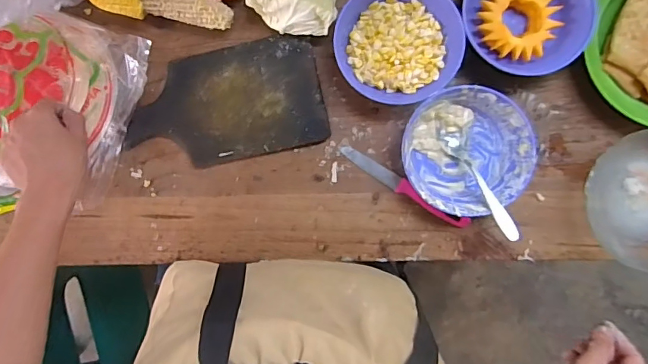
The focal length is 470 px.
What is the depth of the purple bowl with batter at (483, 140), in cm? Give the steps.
Edges: (400, 149), (539, 149)
True span parallel to the image plane ≈ 16.5 cm
Span in the image = 539 − 400 = 139 px
Distance from the camera = focal length × true span ÷ span in the image = 470 × 16.5 ÷ 139 = 55.8 cm
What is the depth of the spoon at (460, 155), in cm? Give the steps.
Edges: (444, 127), (513, 242)
True span parallel to the image plane ≈ 15.8 cm
Span in the image = √((513 − 444)² + (242 − 127)²) = 134 px
Distance from the camera = focal length × true span ÷ span in the image = 470 × 15.8 ÷ 134 = 55.4 cm
